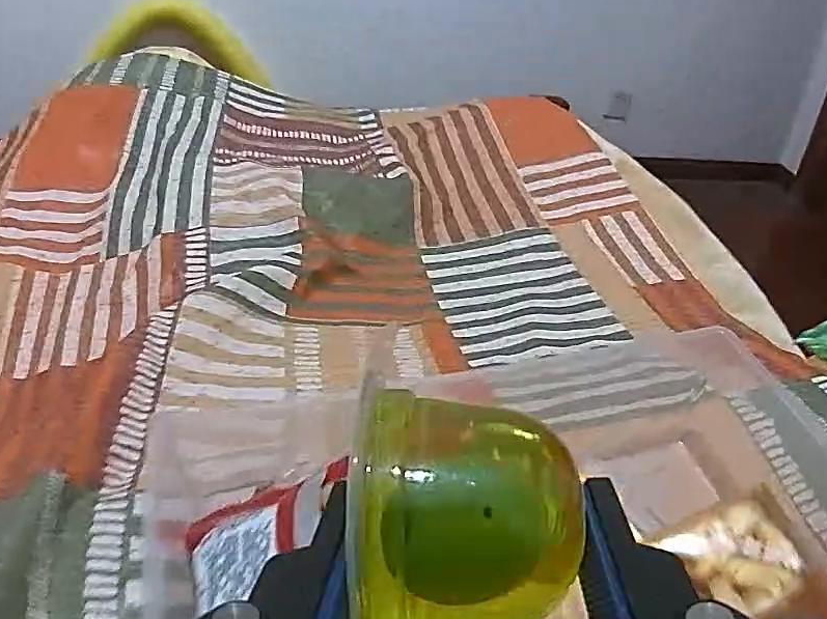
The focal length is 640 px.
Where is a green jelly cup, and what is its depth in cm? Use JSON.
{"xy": [464, 517], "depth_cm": 9.9}
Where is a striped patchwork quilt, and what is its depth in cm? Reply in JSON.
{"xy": [79, 247], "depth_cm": 47.0}
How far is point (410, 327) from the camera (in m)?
0.46
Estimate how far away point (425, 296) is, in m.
0.50
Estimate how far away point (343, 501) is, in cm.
10.5
